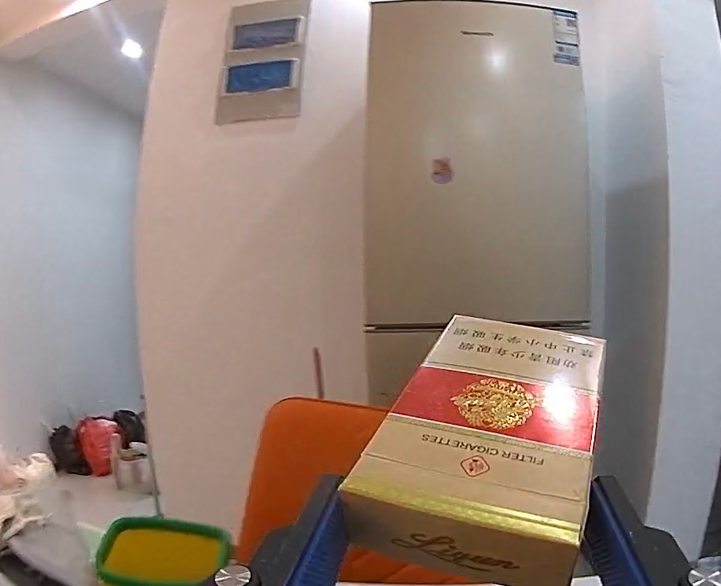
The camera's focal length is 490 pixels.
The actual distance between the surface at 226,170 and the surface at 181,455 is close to 3.4ft.
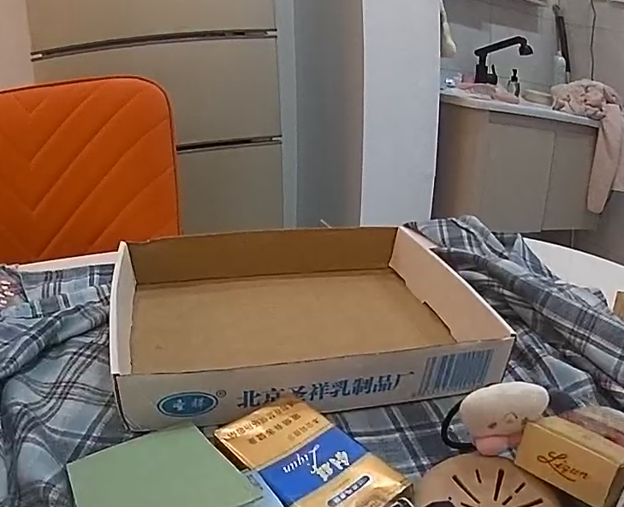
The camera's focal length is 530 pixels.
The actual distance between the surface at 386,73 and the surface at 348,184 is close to 1.1ft.
